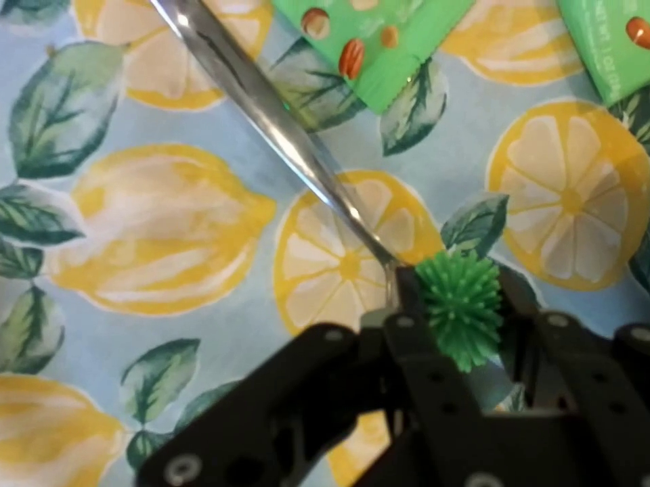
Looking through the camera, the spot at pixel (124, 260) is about 20.2 centimeters away.
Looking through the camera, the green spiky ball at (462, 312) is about 15.2 centimeters away.
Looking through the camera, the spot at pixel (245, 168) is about 20.0 centimeters away.
